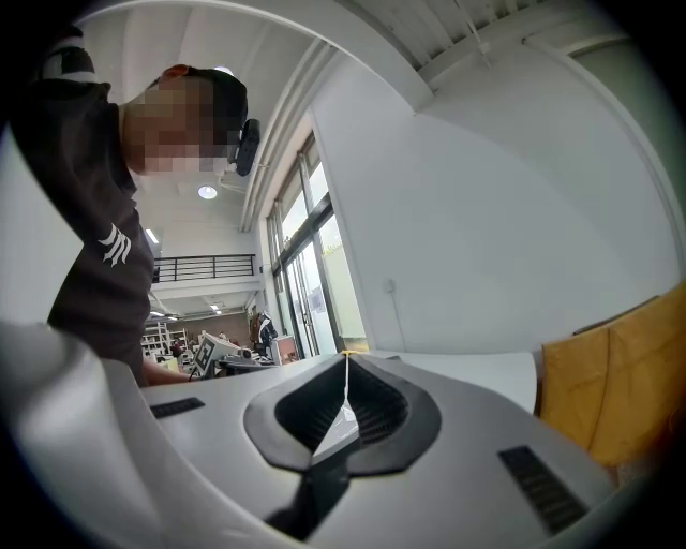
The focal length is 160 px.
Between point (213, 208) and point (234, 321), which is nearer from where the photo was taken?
point (213, 208)

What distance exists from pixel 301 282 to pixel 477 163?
291.9 cm

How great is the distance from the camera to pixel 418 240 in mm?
1002

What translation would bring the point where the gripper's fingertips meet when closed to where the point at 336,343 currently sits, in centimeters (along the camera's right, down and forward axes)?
(-13.8, 96.8, 208.9)

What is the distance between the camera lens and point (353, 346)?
2.10 m

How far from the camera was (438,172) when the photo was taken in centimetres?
83.8

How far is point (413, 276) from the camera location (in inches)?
41.34

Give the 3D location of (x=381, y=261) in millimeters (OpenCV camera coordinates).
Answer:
(275, -89, 1253)

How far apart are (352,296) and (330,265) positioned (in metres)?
0.59

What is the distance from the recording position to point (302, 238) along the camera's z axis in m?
2.74

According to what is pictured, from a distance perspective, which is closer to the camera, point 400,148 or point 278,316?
point 400,148

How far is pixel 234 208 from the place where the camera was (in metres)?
4.69

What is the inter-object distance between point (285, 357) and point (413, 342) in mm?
3090

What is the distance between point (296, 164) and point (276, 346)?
4.07 meters

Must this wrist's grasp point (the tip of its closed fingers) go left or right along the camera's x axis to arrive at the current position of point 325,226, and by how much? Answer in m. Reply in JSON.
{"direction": "left", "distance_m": 0.310}

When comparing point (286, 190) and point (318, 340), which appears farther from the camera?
point (286, 190)

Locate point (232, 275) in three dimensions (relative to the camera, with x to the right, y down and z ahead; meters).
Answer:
(-3.535, 0.082, 4.399)

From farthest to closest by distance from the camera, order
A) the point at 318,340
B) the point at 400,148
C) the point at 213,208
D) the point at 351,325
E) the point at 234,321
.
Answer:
the point at 234,321 → the point at 213,208 → the point at 318,340 → the point at 351,325 → the point at 400,148

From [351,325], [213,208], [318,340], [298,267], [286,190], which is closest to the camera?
[351,325]

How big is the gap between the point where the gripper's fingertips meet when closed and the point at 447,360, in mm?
913

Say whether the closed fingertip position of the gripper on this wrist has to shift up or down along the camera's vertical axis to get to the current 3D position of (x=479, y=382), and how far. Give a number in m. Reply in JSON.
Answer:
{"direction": "down", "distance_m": 0.361}

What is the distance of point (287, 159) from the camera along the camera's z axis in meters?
2.95

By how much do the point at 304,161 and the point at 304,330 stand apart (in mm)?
3383

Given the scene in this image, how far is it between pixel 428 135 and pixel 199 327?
26.005 feet

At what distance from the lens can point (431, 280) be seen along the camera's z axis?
94.9 cm

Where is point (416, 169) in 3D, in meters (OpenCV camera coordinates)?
(0.482, -0.704, 0.949)

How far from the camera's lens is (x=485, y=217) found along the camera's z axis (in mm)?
679
